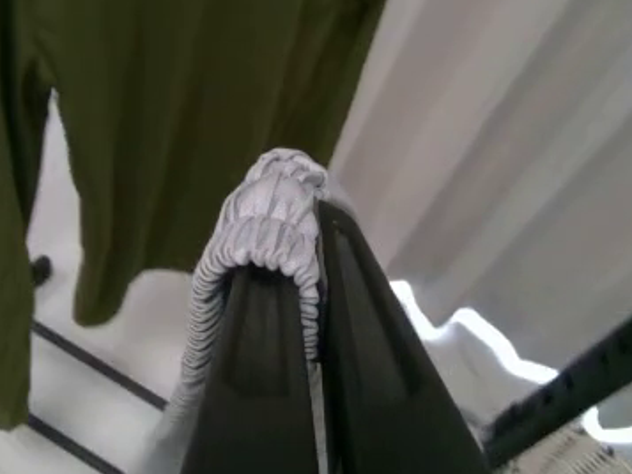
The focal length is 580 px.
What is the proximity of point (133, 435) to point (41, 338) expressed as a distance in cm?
24.4

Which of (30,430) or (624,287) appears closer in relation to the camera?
(30,430)

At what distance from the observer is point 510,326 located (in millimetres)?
1380

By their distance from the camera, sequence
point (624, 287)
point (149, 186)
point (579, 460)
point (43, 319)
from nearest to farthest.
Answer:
point (149, 186), point (579, 460), point (43, 319), point (624, 287)

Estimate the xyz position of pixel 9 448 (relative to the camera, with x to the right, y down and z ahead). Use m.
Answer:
(-0.475, 0.329, 0.843)

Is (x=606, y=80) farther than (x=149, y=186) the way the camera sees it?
Yes

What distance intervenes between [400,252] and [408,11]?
531mm

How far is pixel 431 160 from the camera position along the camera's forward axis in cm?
120.4

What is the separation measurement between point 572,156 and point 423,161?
27.0 centimetres

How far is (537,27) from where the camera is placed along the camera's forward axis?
3.308 feet

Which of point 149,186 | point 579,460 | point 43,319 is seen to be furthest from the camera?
point 43,319

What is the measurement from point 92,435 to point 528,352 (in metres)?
0.988

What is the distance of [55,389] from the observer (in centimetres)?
93.2

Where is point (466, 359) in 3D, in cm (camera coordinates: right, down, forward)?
(33.6, 27.9, 135.4)

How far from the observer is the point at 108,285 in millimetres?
592

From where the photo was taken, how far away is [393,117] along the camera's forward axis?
1.186 meters

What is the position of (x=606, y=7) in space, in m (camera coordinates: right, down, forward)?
(0.458, -0.365, 0.963)

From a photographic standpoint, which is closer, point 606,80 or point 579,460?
point 579,460

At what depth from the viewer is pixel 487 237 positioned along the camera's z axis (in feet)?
4.091

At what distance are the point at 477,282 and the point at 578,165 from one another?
327 millimetres

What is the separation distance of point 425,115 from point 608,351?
28.22 inches

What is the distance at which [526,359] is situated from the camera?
4.631 ft

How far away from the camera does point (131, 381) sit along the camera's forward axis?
99.8 cm
